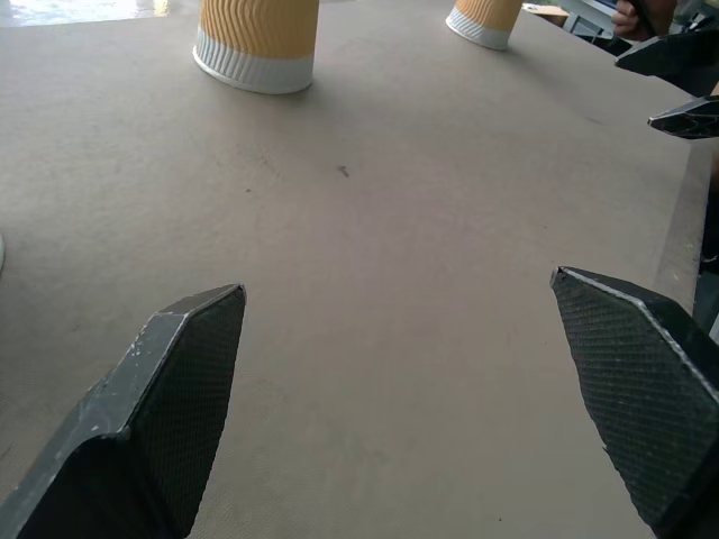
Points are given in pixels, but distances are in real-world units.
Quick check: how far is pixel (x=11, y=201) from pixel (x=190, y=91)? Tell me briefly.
From pixel (x=11, y=201) to pixel (x=190, y=91) it is 114 millimeters.
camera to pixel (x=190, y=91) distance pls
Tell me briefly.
The camera is separated from pixel (x=190, y=91) by 237 millimeters.
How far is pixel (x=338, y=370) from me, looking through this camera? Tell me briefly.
From the lens, pixel (x=338, y=370) is about 146 millimeters away.
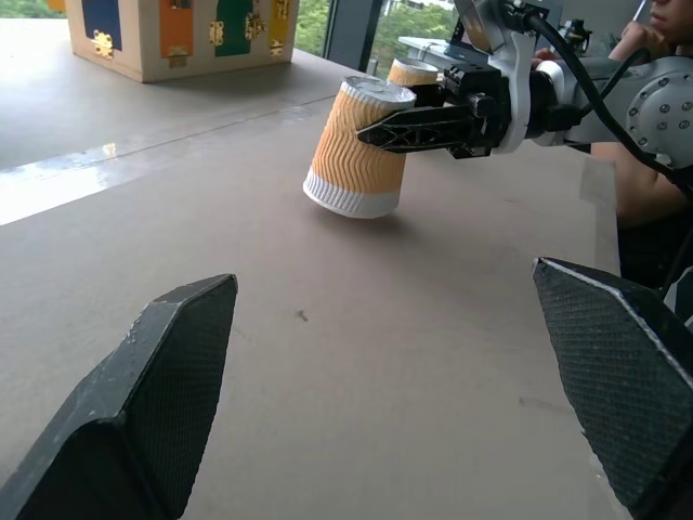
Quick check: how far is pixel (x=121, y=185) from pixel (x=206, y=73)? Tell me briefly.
From pixel (x=121, y=185) to pixel (x=206, y=73) it is 324 millimeters.
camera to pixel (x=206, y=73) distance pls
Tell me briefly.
The camera is separated from pixel (x=206, y=73) by 563 millimeters.
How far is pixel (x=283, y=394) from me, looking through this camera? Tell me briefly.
From the lens, pixel (x=283, y=394) is about 195 millimeters away.
